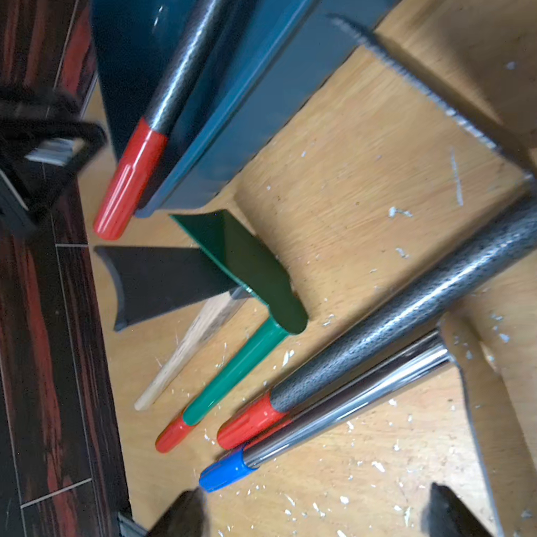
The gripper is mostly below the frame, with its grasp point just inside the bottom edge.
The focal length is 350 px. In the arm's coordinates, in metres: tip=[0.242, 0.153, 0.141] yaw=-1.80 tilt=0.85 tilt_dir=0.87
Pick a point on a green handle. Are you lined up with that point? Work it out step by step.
Green handle: pixel (269, 334)
Where the gripper would land if lowered vertically: (487, 387)
Offset right in the picture ≈ -0.159 m
Offset up in the picture ≈ 0.008 m
Picture right, in the arm's axes = (cos(yaw), sin(yaw)) = (cos(-1.80), sin(-1.80)) = (-0.227, -0.974)
Picture up, in the arm's axes = (-sin(yaw), cos(yaw)) = (0.974, -0.227)
Move = offset right × picture right + offset up × picture up = -0.159 × (-0.227, -0.974) + 0.008 × (0.974, -0.227) = (0.044, 0.153) m
Target = tip + move = (0.242, 0.153) + (0.044, 0.153) = (0.286, 0.306) m
Length of the move = √(0.044² + 0.153²) = 0.159 m
Lined up (within 0.02 m)? 0.159 ≥ 0.02, so no
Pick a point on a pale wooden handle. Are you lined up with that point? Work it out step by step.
Pale wooden handle: pixel (213, 319)
Where the gripper would land if lowered vertically: (487, 387)
Offset right in the picture ≈ -0.246 m
Offset up in the picture ≈ 0.010 m
Picture right, in the arm's axes = (cos(yaw), sin(yaw)) = (cos(-1.80), sin(-1.80)) = (-0.227, -0.974)
Picture up, in the arm's axes = (-sin(yaw), cos(yaw)) = (0.974, -0.227)
Move = offset right × picture right + offset up × picture up = -0.246 × (-0.227, -0.974) + 0.010 × (0.974, -0.227) = (0.066, 0.237) m
Target = tip + move = (0.242, 0.153) + (0.066, 0.237) = (0.308, 0.390) m
Length of the move = √(0.066² + 0.237²) = 0.246 m
Lined up (within 0.02 m)? 0.246 ≥ 0.02, so no
